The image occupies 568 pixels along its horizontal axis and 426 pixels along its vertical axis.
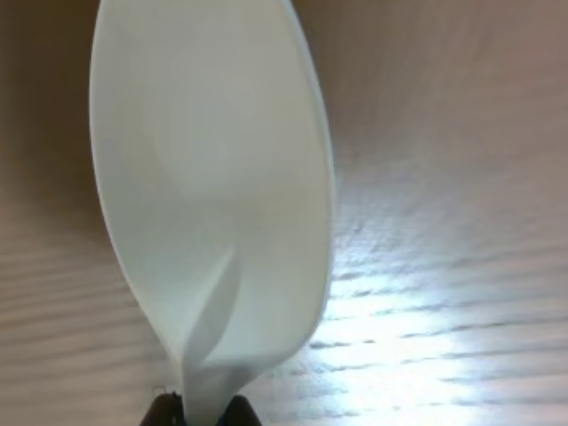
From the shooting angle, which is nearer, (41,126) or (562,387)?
(41,126)

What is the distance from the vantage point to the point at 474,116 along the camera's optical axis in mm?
124

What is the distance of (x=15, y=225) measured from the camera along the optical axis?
122mm

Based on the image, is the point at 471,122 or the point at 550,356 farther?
the point at 550,356

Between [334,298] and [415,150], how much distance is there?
40 millimetres

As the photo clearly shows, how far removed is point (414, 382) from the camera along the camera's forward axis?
0.474 feet

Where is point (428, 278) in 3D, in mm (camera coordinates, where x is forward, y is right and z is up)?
(135, 34, -16)

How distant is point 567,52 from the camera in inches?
4.76

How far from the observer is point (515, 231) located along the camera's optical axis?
133mm

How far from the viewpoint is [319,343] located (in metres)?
0.139

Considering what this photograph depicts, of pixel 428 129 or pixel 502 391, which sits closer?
pixel 428 129

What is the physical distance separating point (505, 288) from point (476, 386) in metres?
0.028

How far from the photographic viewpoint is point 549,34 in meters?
0.120

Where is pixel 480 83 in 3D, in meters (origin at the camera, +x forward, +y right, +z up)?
(0.121, 0.041, 0.027)

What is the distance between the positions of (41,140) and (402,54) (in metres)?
0.082

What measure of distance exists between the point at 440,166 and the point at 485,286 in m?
0.033

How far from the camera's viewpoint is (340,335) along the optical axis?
138 millimetres

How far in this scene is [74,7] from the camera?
10.9cm

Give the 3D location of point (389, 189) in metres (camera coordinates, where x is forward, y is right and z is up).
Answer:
(0.127, 0.023, 0.005)

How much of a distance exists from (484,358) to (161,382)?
8.4 cm

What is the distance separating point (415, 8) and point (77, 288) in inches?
3.97
